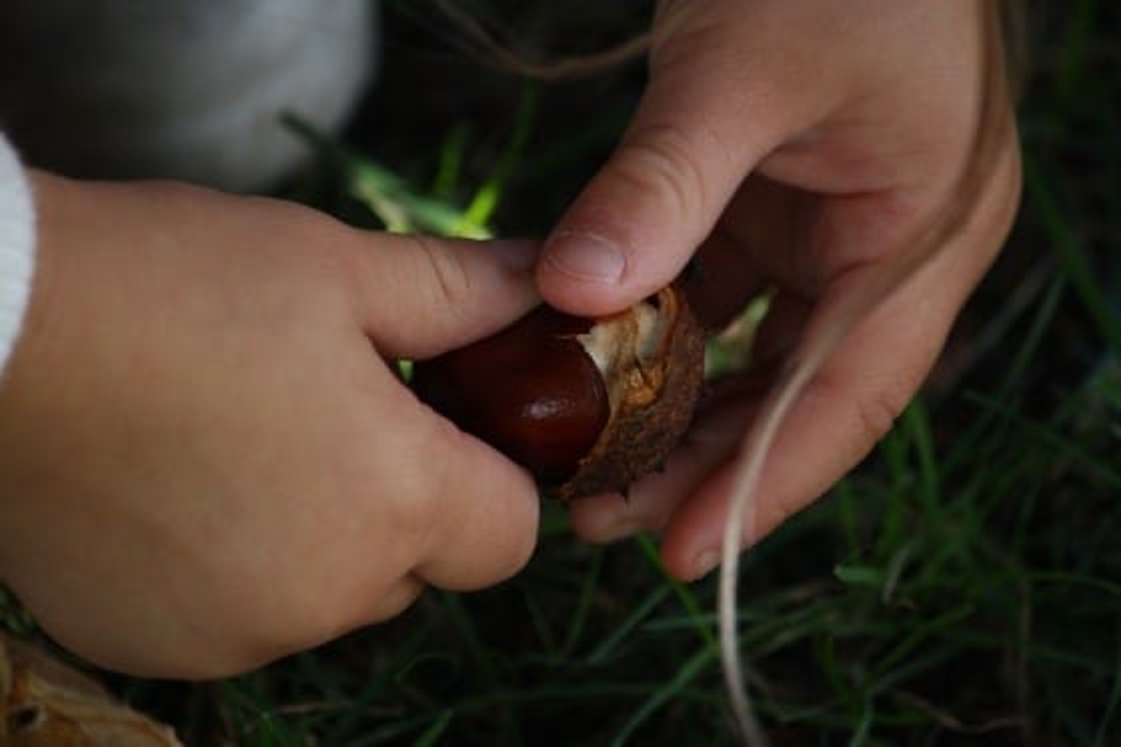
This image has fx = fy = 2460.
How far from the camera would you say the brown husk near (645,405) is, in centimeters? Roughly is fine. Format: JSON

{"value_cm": 31}

